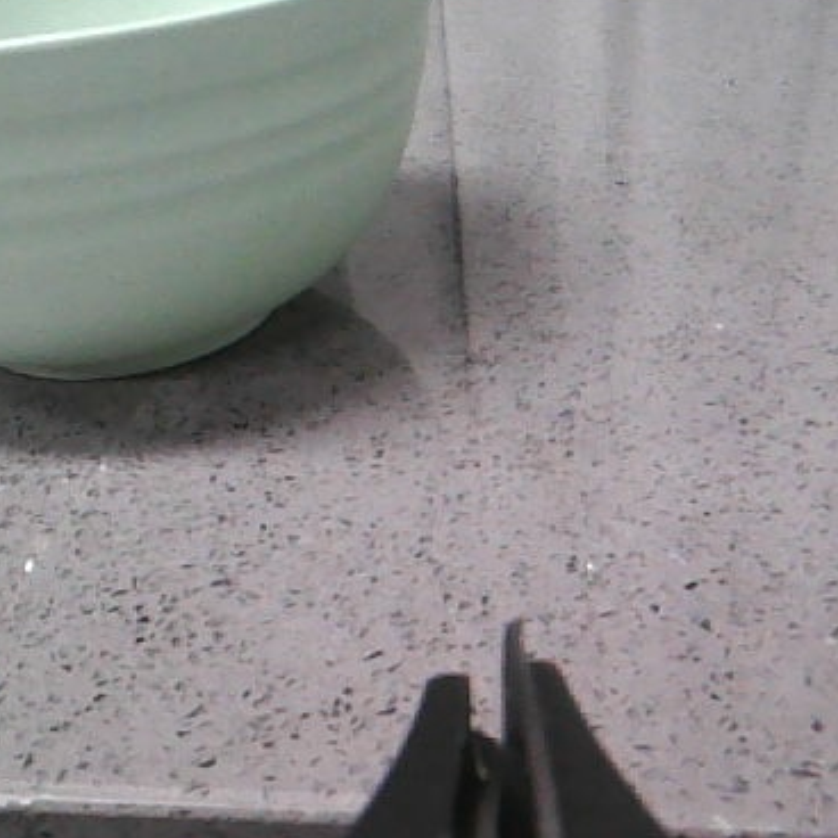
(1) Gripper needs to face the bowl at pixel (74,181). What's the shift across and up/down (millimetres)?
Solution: left: 82 millimeters, up: 43 millimeters
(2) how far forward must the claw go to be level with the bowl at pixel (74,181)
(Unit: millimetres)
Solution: approximately 124 millimeters
